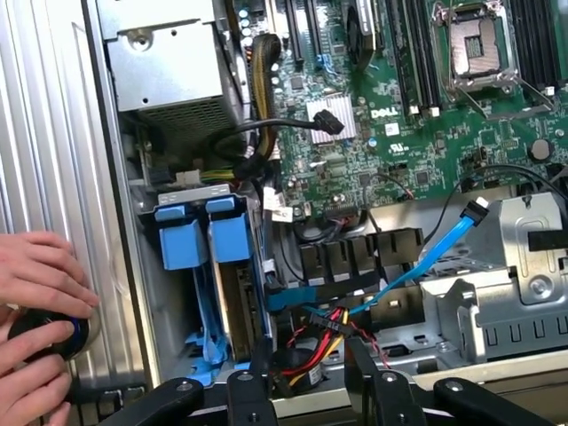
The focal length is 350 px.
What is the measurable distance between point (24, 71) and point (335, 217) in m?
0.374

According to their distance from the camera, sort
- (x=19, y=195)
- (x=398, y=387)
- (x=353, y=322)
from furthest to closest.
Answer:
(x=19, y=195), (x=353, y=322), (x=398, y=387)

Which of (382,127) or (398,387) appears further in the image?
(382,127)

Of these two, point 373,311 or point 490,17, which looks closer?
point 373,311

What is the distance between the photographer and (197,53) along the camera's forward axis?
20.8 cm

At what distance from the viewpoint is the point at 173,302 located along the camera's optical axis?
248 millimetres

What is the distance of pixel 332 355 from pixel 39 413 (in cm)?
26.2

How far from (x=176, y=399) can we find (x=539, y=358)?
220 mm

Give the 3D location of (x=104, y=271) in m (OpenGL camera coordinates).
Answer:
(-0.197, -0.059, -0.381)

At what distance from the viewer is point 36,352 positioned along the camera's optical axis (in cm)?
32.5

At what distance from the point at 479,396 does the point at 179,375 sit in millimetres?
192

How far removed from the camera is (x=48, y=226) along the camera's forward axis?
380 mm

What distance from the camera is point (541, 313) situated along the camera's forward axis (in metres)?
0.279

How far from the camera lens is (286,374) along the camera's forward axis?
0.212 metres

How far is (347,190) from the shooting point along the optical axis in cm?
35.9

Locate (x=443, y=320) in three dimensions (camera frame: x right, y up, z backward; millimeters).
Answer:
(126, -82, -273)

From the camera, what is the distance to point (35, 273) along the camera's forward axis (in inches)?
12.52

